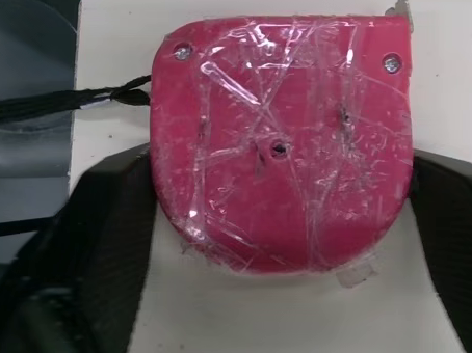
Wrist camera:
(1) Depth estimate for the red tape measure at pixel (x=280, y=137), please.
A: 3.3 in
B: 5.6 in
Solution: A: 3.3 in
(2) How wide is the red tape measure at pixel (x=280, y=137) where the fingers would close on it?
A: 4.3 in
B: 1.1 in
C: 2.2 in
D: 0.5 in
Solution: C: 2.2 in
